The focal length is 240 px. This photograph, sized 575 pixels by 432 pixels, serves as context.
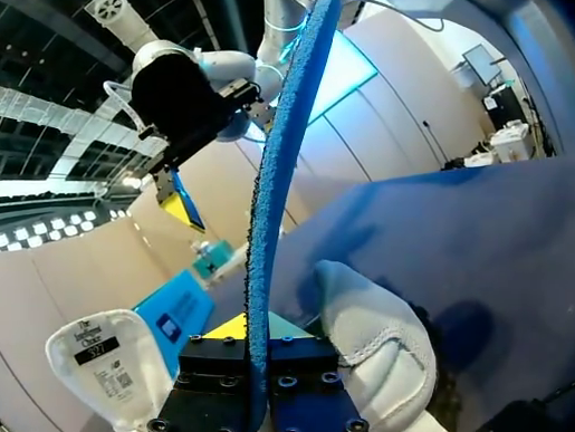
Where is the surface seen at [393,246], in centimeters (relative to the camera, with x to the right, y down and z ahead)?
(15.7, 4.3, 32.2)

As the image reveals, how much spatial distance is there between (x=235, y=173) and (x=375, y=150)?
136.2 centimetres

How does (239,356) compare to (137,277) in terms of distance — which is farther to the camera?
(137,277)

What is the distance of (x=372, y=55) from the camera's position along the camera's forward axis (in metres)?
1.886

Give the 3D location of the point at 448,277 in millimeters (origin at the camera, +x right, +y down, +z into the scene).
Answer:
(160, 58, 188)

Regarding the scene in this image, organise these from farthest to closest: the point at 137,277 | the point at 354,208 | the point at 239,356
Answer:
the point at 137,277 > the point at 354,208 > the point at 239,356

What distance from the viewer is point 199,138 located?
21.4 cm

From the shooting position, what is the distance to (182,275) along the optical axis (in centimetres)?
58.7

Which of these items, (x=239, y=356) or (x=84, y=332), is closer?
(x=239, y=356)

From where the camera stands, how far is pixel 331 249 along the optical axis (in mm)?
480

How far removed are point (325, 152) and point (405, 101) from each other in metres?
1.031

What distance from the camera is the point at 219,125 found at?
0.219 metres

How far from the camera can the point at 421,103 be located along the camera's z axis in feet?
6.324

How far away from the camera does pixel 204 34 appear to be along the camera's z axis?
12.966ft

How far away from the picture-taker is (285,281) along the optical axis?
1.581 feet

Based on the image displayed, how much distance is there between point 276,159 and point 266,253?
28 mm

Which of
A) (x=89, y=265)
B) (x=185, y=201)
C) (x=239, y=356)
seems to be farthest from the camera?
(x=89, y=265)

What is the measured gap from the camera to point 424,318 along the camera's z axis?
16.7 centimetres

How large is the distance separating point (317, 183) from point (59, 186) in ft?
20.586

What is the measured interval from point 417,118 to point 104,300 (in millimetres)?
3500

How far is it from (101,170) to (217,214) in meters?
5.351

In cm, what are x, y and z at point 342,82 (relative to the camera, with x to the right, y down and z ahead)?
(40.7, -93.3, 143.8)

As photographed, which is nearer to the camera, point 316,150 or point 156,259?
point 316,150
